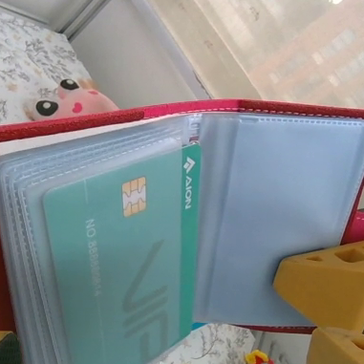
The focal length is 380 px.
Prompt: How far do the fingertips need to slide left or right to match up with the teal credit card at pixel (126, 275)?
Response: left 0.5 inches

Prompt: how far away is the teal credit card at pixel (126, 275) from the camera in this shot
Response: roughly 4.8 inches

